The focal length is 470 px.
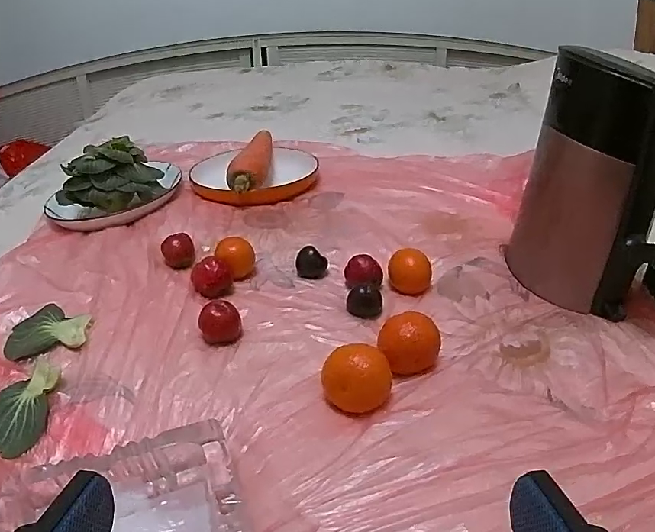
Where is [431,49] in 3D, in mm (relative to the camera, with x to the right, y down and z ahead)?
(479, -1010, 1969)

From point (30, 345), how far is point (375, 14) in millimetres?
1994

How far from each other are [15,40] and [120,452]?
2.267 meters

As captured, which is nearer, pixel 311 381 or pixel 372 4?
pixel 311 381

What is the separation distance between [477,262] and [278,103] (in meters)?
0.716

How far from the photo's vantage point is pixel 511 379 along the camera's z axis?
0.305 meters

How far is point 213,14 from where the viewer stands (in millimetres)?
1789

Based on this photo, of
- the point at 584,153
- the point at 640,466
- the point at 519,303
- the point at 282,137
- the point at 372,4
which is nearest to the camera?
the point at 640,466

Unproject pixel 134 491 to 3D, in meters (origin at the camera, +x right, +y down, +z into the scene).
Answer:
(-0.114, 0.129, 0.234)

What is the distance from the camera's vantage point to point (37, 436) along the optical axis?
258 mm

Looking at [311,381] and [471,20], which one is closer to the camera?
[311,381]

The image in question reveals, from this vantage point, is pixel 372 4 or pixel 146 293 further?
pixel 372 4

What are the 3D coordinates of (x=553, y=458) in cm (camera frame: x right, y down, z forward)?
(13.6, 10.9, 23.7)

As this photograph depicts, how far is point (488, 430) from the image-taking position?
0.262 m

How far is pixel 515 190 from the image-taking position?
55.8 centimetres

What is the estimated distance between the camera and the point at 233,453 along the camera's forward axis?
0.260 m

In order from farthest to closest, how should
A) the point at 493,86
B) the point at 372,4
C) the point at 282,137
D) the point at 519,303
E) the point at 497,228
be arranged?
1. the point at 372,4
2. the point at 493,86
3. the point at 282,137
4. the point at 497,228
5. the point at 519,303

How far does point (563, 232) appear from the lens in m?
0.395

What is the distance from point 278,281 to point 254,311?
0.050 meters

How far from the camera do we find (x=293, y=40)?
190.2 centimetres

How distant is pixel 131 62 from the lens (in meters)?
1.847

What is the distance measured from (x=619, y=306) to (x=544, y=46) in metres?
2.065

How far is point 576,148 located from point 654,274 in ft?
0.556
